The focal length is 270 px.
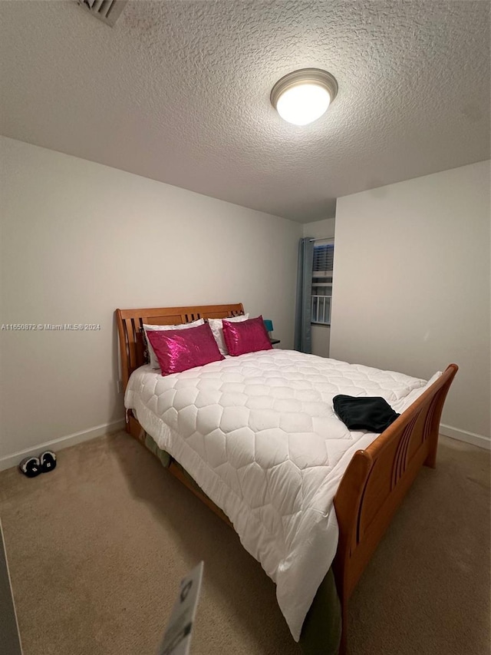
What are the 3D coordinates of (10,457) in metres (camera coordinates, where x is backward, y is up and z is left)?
(-2.07, -1.01, 1.84)

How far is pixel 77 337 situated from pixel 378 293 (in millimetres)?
3090

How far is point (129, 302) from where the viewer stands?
263cm

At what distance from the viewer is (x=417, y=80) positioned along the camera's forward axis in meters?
1.43

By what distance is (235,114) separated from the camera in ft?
5.64

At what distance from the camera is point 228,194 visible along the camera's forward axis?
311 cm

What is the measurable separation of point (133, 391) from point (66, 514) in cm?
91

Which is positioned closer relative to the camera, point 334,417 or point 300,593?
point 300,593

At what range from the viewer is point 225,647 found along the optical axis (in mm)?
1073

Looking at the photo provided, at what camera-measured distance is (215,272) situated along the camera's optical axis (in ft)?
10.9

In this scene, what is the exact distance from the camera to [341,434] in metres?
1.35

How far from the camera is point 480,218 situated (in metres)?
2.32

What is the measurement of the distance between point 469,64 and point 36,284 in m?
3.05

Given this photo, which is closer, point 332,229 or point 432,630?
point 432,630

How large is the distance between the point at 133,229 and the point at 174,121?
3.62 ft

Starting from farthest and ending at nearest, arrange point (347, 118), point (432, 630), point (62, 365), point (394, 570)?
point (62, 365), point (347, 118), point (394, 570), point (432, 630)

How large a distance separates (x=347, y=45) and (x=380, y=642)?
2.62 metres

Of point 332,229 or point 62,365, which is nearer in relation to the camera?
point 62,365

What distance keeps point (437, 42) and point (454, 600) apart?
2.61 m

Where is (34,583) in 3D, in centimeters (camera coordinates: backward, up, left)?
(-129, -124, 102)

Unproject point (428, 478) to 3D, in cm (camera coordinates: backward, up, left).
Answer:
(-202, -115, -139)

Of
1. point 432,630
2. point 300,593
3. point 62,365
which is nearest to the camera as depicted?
point 300,593

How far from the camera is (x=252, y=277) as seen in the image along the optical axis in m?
3.75
